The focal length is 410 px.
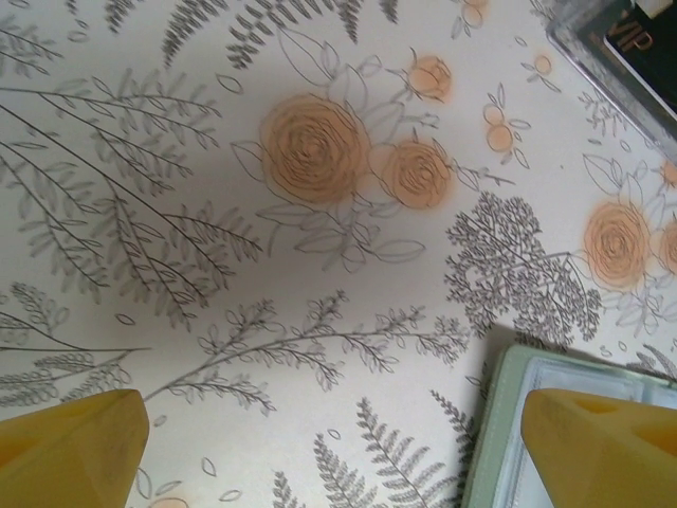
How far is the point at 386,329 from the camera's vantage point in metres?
0.154

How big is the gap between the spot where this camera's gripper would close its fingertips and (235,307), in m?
0.060

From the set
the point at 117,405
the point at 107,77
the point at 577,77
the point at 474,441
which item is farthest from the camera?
the point at 577,77

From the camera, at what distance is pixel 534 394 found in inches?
3.68

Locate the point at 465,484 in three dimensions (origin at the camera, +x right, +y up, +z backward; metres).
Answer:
(0.047, -0.087, -0.155)

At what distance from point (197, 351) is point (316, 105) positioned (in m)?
0.095

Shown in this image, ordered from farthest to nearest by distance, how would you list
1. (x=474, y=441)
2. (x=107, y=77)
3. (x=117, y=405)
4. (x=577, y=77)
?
(x=577, y=77), (x=474, y=441), (x=107, y=77), (x=117, y=405)

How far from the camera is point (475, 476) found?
15.3cm

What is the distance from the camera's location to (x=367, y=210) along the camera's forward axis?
15.3 centimetres

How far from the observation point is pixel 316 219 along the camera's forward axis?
14.7 cm

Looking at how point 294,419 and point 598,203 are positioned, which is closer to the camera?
point 294,419

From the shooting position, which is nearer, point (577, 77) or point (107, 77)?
point (107, 77)

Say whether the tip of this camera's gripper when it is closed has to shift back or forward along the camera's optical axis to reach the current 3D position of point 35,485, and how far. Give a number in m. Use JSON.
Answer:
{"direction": "back", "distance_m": 0.037}

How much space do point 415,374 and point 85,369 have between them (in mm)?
111

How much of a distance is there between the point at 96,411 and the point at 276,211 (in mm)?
85

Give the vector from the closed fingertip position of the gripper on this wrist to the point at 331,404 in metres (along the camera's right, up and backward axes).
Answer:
(-0.006, -0.019, -0.053)

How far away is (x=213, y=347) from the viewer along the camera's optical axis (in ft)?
0.443

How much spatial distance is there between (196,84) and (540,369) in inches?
6.44

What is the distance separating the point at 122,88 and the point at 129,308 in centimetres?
7.0

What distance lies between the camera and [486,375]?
6.54 inches

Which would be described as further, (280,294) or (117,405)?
(280,294)

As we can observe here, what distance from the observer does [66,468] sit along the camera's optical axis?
0.063m

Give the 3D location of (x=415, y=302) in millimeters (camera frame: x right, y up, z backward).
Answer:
(28, -18, -158)

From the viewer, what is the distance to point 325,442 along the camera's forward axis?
0.145m

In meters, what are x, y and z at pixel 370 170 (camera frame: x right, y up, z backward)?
(0.011, 0.031, -0.154)

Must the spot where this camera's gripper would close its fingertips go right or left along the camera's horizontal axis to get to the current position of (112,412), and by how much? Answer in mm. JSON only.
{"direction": "left", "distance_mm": 45}

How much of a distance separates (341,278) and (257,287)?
0.030m
